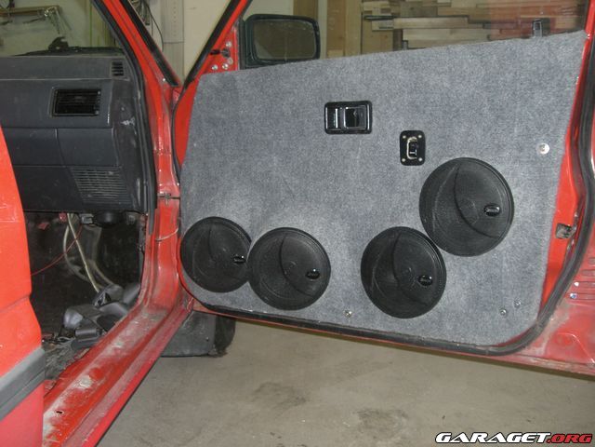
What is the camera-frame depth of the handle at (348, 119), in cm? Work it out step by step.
Opposite edges: (324, 117), (372, 117)
True size parallel to the image plane ≈ 9.8 cm
Size in pixels = 372 − 324 = 48 px
Focal length ≈ 650 px
Distance = focal length × true size ÷ size in pixels = 650 × 9.8 ÷ 48 = 132.7 cm
